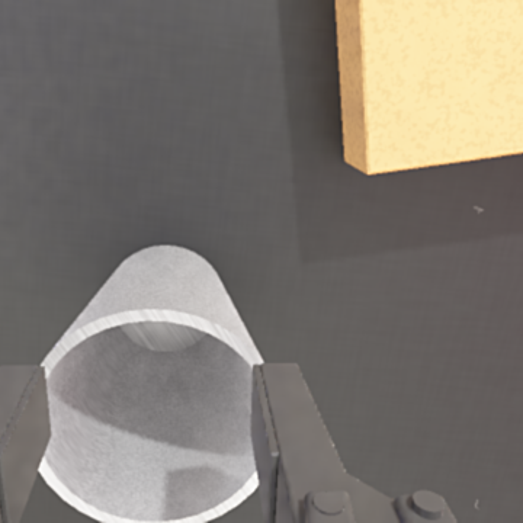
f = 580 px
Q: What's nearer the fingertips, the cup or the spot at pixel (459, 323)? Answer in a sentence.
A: Of the spot at pixel (459, 323) and the cup, the fingertips are closer to the cup.
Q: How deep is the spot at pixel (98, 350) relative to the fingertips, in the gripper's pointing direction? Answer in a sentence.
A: The forward distance from the fingertips along the tool axis to the spot at pixel (98, 350) is 69 millimetres.
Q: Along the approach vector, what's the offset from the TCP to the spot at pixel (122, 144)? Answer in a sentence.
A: Only counting the approach direction, the spot at pixel (122, 144) is forward of the fingertip plane by 101 millimetres.
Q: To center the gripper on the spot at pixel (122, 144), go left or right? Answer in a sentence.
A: The lateral correction needed for the spot at pixel (122, 144) is to the left.
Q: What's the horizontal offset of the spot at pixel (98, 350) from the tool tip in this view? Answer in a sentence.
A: The lateral offset of the spot at pixel (98, 350) from the gripper fingertips is 24 millimetres left.
